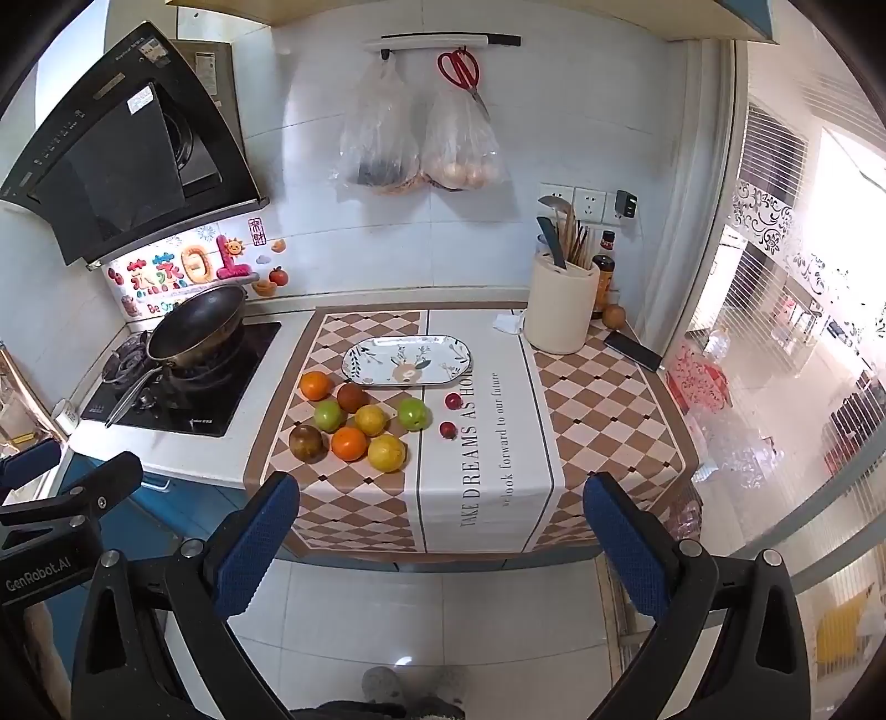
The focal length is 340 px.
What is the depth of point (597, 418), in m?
0.631
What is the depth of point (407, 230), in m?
0.804
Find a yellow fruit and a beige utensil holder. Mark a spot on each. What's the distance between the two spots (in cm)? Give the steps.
Yellow fruit: pixel (386, 456), depth ≈ 54.3 cm
Beige utensil holder: pixel (561, 296), depth ≈ 67.3 cm
Gap across the image ≈ 45.3 cm
Depth gap = 67.3 - 54.3 = 13.0 cm
Total distance = √(gap across the image² + depth gap²) = √(45.3² + 13.0²) = 47.1 cm
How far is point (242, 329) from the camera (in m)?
0.779
